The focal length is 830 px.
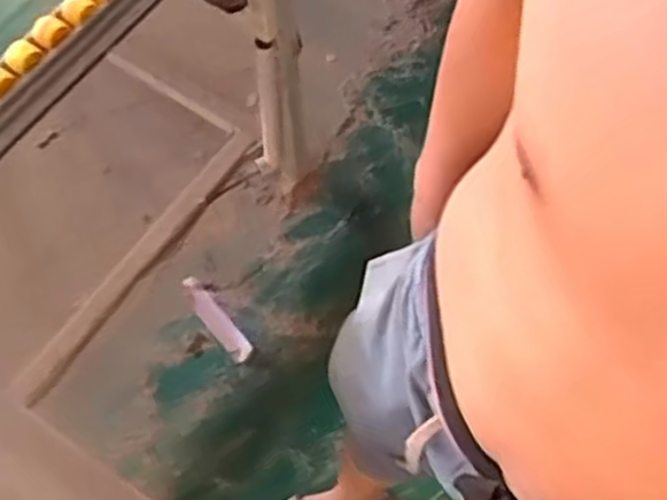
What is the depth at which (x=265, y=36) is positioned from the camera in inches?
50.45

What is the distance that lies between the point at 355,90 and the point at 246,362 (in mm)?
684

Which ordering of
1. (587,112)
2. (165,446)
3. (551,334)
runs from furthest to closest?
1. (165,446)
2. (551,334)
3. (587,112)

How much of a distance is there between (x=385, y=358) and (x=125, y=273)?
87.7 cm

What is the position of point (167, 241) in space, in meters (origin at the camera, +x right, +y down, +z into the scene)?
(-0.310, -0.016, 1.551)

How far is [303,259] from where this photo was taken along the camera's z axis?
1681 millimetres

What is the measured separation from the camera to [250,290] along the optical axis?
1659 mm

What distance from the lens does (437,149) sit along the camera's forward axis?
635 millimetres

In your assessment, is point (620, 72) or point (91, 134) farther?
point (91, 134)

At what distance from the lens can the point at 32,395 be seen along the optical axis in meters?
1.37

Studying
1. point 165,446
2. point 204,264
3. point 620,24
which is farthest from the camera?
point 204,264

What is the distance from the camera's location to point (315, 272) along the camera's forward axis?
5.481 feet

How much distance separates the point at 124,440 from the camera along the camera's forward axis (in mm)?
1492

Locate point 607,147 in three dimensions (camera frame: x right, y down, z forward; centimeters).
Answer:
(10.2, -3.8, 30.5)

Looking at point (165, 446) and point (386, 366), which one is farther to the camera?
point (165, 446)

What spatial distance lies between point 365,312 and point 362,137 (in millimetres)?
1094

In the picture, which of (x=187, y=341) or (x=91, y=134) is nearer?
(x=187, y=341)

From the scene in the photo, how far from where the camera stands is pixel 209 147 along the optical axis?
1.86 metres

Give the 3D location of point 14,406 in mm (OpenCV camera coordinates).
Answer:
(-245, 121, 642)

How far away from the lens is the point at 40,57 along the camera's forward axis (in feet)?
2.58

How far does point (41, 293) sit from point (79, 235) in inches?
5.80

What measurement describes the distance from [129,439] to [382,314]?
0.91m

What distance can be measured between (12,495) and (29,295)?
1.11 meters
